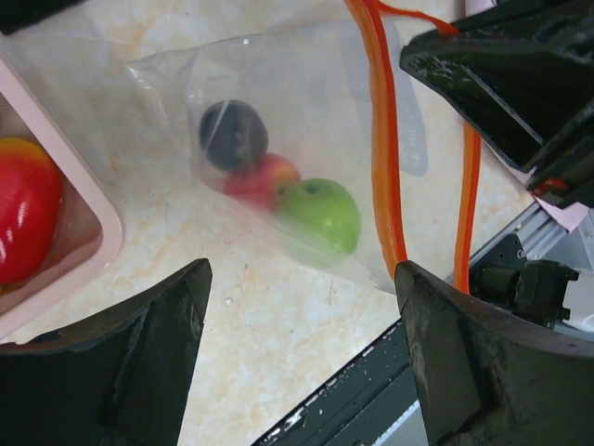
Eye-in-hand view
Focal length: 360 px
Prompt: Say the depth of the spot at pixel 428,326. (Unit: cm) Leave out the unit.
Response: 11.0

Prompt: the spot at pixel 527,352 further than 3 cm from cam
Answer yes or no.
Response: Yes

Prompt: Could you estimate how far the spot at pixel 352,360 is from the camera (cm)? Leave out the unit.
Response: 48.3

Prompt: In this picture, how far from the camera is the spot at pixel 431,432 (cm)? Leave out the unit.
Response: 10.8

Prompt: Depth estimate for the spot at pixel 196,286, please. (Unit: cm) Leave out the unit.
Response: 13.1

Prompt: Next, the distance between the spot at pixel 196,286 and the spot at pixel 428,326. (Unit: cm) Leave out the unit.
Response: 8.0

